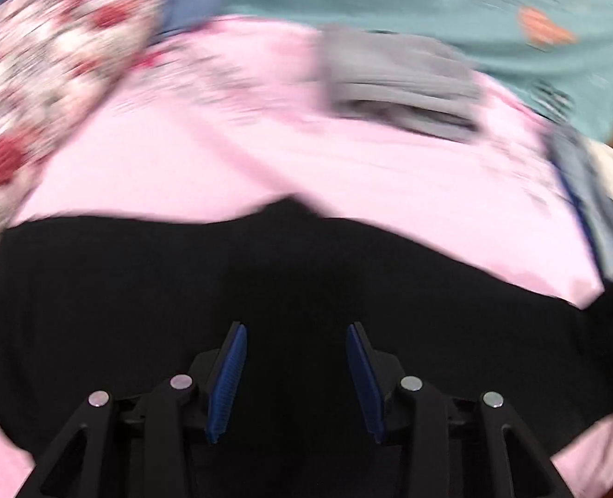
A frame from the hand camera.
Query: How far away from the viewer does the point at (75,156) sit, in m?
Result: 0.249
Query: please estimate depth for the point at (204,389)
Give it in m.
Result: 0.072
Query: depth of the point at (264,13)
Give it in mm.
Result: 456
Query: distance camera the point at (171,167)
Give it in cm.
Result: 26.2
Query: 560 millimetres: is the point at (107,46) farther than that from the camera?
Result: No.
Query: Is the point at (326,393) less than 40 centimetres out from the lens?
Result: Yes.
